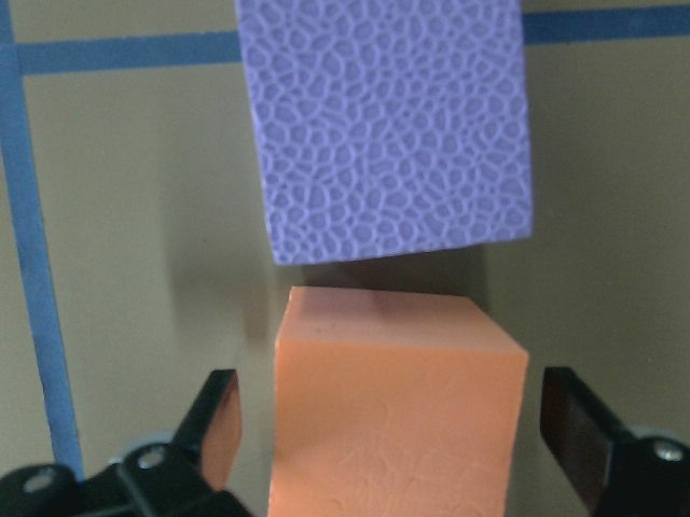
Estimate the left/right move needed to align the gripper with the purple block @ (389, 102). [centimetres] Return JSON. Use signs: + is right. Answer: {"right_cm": -0.3}
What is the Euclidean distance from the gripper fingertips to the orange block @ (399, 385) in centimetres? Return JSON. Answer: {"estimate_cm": 3.9}
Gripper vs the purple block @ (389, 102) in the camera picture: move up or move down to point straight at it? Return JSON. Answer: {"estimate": "up"}
